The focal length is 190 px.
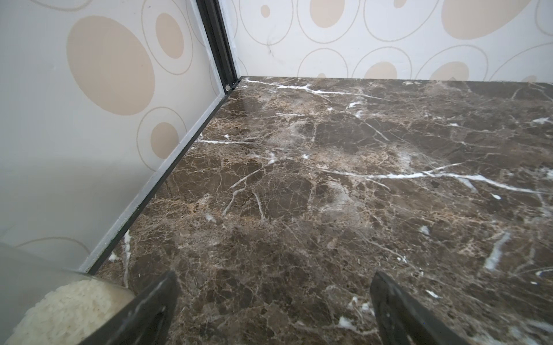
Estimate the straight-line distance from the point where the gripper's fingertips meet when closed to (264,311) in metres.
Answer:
0.075

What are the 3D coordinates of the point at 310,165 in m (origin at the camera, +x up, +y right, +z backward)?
(0.008, 0.045, -0.237)

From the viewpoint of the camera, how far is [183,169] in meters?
0.259

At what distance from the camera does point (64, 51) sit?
19.9 cm

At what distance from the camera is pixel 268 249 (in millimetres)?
179

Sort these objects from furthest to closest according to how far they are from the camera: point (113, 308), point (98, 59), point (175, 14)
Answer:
point (175, 14) → point (98, 59) → point (113, 308)

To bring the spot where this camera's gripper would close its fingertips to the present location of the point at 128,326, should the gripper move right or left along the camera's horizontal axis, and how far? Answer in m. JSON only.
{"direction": "left", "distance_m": 0.049}

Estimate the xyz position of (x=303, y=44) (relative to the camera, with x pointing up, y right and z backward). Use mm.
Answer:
(236, 58, -380)

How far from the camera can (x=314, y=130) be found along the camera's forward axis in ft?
0.908

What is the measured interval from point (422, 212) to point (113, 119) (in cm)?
37.1

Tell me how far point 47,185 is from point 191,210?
0.479 feet

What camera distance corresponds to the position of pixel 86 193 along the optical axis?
0.762ft

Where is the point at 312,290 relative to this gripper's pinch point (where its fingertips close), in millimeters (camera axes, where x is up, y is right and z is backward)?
(-38, 31, -60)

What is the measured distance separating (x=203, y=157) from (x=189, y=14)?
0.868ft

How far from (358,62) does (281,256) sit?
1.215ft

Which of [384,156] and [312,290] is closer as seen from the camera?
[312,290]

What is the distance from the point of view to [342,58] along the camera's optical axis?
37.7 cm

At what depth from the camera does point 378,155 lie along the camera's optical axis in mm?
234

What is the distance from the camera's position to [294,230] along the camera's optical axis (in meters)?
0.188

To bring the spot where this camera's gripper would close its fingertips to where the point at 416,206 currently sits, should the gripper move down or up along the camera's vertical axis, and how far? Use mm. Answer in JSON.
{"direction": "up", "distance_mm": 19}

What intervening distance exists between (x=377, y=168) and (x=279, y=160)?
0.115 m

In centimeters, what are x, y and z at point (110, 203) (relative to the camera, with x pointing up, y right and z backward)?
(-3.9, -22.0, -26.0)

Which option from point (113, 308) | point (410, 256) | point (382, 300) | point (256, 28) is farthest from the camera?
point (256, 28)

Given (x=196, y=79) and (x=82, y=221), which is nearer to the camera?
(x=82, y=221)

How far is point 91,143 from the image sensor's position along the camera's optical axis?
231 mm

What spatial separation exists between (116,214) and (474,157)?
1.482ft
